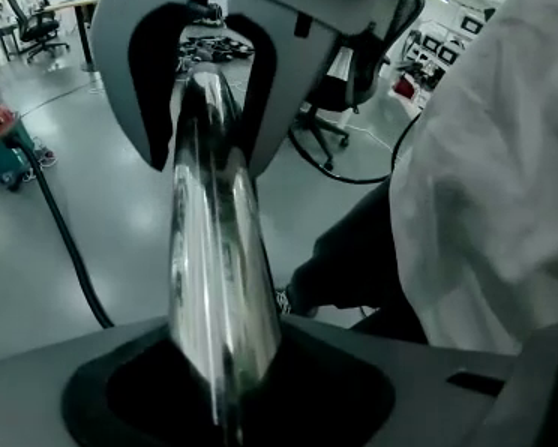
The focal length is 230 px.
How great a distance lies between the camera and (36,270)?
0.632 metres

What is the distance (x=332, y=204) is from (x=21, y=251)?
1.670 metres

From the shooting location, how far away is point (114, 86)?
0.075 m

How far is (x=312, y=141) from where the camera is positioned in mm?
1646

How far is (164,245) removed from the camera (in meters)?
0.910

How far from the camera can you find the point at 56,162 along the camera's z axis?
3.014 feet

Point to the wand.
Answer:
(216, 246)

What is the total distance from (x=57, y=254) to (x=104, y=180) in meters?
0.472

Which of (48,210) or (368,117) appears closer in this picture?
(48,210)

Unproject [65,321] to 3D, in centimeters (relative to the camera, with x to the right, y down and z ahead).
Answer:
(-79.8, 41.7, 60.2)

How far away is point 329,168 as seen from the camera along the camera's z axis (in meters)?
1.487

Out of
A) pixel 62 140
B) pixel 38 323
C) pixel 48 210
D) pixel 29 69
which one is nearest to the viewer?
pixel 38 323

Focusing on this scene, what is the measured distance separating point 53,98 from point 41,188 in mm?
1272

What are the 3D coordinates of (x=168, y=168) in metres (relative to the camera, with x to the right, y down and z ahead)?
(-0.613, -0.309, 1.141)

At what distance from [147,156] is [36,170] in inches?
50.15

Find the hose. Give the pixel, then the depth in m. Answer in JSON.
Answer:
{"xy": [71, 246], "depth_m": 0.742}

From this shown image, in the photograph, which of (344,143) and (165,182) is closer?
(165,182)

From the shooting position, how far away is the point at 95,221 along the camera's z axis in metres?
0.848

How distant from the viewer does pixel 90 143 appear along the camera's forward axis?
1072mm
